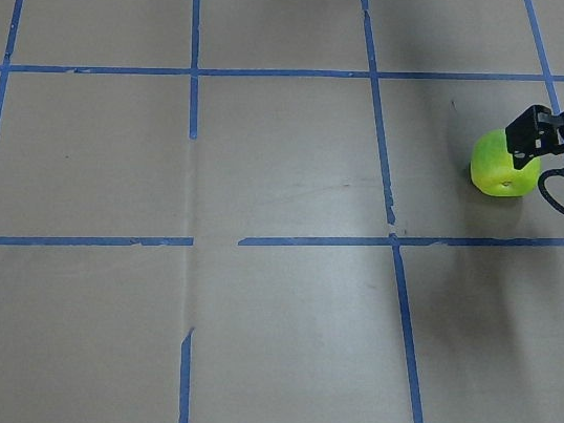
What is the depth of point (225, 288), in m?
0.827
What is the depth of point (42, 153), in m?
0.902
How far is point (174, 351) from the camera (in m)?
0.791
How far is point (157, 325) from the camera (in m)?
0.802
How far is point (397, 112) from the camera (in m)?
0.951
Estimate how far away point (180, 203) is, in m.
0.874
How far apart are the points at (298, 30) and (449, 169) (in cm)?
27.8
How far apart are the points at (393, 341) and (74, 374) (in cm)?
34.6
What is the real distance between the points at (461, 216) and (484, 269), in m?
0.068
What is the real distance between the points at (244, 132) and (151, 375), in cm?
31.6
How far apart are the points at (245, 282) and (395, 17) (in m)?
0.446
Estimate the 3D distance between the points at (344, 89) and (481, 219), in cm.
23.8
